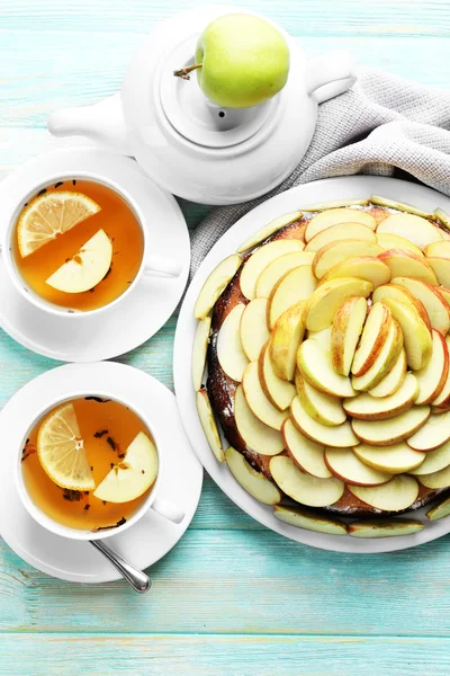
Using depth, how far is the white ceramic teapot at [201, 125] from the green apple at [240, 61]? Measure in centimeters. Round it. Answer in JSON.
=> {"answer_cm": 7}
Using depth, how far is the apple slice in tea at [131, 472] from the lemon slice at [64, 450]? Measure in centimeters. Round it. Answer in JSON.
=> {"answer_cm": 5}
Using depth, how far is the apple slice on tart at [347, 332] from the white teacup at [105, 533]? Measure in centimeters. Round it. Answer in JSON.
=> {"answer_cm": 22}
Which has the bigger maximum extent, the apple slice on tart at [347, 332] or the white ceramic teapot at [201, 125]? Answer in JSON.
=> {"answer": "white ceramic teapot"}
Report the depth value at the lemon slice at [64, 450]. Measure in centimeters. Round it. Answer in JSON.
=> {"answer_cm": 87}
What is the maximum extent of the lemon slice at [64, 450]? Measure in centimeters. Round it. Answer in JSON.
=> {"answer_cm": 6}
